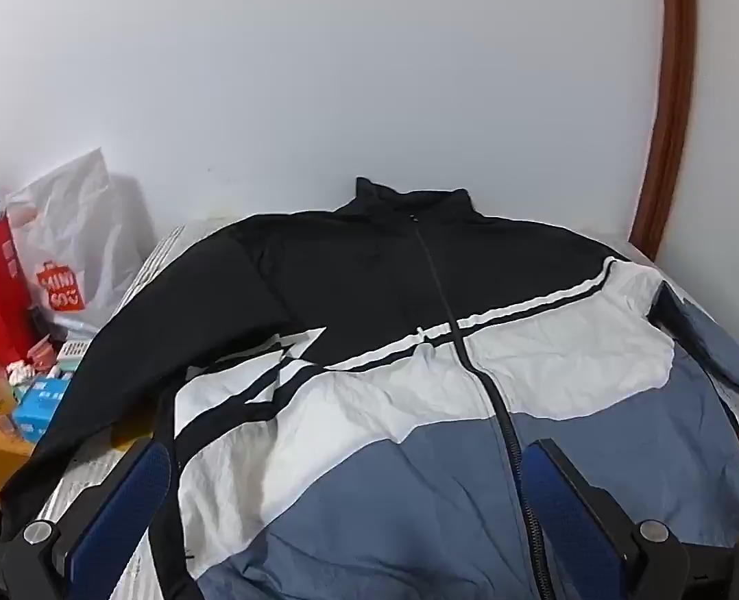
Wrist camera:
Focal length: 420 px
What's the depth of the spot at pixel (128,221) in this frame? 0.656 meters
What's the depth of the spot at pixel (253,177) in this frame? 0.680 meters
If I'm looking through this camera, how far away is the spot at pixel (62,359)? 0.582 meters
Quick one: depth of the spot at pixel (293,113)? 0.633 meters
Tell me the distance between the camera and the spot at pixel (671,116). 0.632 meters
